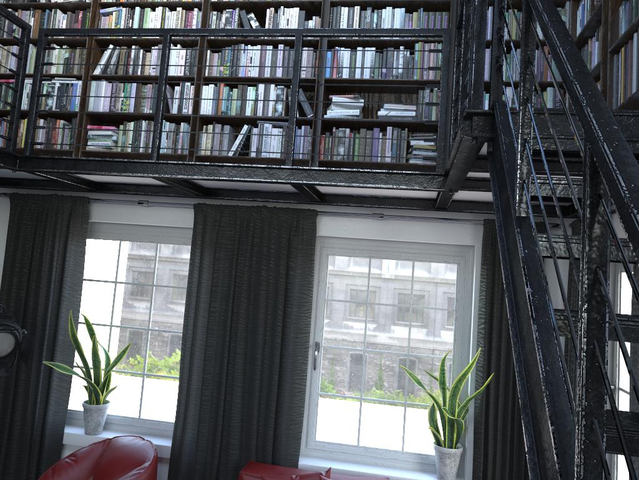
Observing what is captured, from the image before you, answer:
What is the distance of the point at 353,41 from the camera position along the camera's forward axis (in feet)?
12.8

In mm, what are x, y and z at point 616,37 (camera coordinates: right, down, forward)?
(1318, -797, 2451)

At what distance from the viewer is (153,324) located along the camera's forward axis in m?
4.33

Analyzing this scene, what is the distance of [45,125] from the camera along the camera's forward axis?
4257 mm

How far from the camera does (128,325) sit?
14.3 feet

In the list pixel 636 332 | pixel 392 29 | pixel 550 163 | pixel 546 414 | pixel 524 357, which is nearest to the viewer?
pixel 546 414

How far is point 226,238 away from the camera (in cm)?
407

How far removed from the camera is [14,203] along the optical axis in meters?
4.38

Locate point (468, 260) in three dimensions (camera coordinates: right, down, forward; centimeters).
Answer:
(108, 31, 399)

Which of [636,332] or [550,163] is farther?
[550,163]

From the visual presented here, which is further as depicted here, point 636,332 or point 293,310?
point 293,310

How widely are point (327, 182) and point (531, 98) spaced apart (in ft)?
6.05

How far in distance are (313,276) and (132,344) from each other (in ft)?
5.17

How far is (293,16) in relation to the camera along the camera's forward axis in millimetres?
3998

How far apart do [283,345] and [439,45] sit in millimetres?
2355

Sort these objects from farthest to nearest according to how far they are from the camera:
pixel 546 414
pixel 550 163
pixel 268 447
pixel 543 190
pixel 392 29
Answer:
pixel 268 447 > pixel 392 29 > pixel 550 163 > pixel 543 190 > pixel 546 414

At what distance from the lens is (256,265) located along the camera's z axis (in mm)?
4015

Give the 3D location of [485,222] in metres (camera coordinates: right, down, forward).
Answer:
(1.13, 0.03, 3.78)

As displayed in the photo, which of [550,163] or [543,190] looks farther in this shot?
[550,163]

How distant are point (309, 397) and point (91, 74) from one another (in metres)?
2.92

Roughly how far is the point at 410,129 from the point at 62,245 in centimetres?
276

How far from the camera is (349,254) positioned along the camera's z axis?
4118 millimetres

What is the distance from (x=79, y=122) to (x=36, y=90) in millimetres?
677
